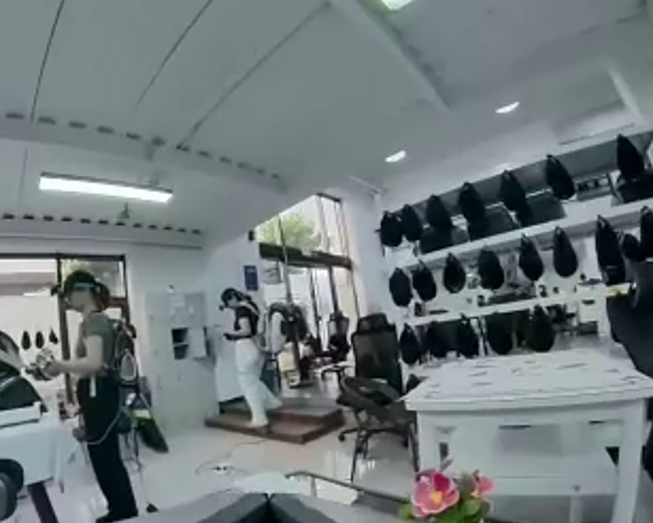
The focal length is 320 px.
Distance of the spot at pixel 279,79 from the lens?
A) 11 feet B) 16 feet C) 8 feet
C
How far off is the spot at pixel 530,360 from whoever took this picture?
A) 2 feet B) 4 feet
B
Now find how far the spot at pixel 205,353 is from the spot at pixel 317,264.
A) 5 feet B) 19 feet C) 13 feet D) 8 feet
D
Okay, how far behind the spot at pixel 426,275 does the spot at pixel 35,288 sit?
A) 2 feet B) 3 feet
B
Of the spot at pixel 205,353 and the spot at pixel 98,377, which one is farther from the camera?
A) the spot at pixel 98,377 B) the spot at pixel 205,353
B
Quick check: how far is the spot at pixel 98,377 from the spot at pixel 530,360?
A) 7 feet B) 10 feet
A
